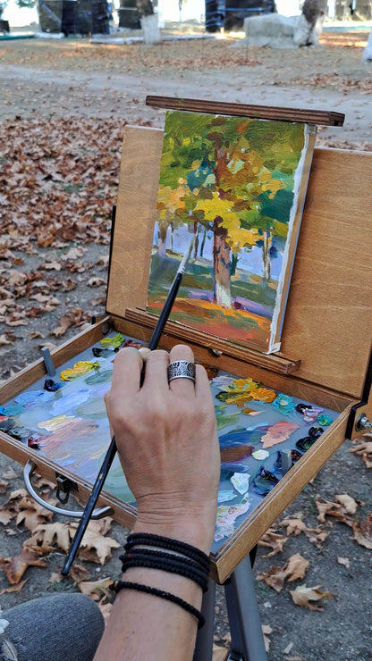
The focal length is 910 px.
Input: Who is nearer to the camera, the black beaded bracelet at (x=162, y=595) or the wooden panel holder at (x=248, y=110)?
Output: That would be the black beaded bracelet.
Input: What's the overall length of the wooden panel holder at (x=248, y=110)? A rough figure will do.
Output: Somewhere around 19 centimeters.
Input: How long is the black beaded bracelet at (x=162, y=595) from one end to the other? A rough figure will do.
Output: It comes to about 6 centimeters.
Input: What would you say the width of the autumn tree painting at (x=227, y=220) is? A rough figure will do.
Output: 14 centimeters, roughly.
